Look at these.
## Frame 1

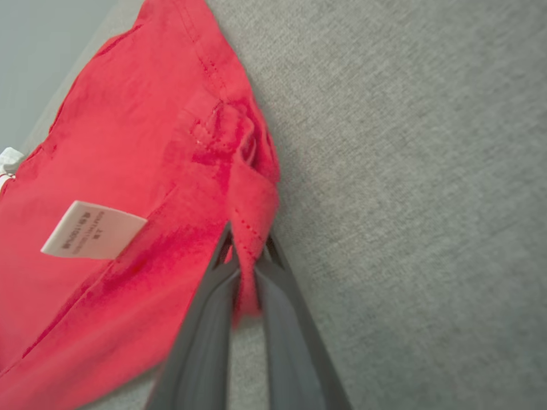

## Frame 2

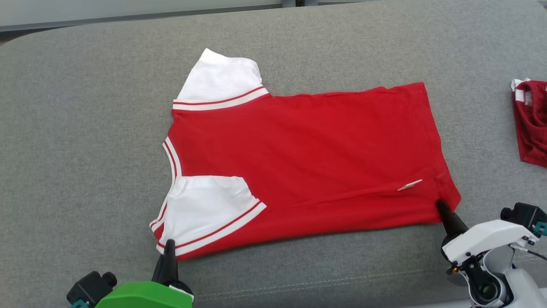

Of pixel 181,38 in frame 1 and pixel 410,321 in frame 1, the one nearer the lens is pixel 410,321 in frame 1.
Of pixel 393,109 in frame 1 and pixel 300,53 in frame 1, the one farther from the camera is pixel 300,53 in frame 1.
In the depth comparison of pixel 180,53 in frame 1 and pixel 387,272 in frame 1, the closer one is pixel 387,272 in frame 1.
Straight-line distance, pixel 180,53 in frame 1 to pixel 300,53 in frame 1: 0.08 metres.
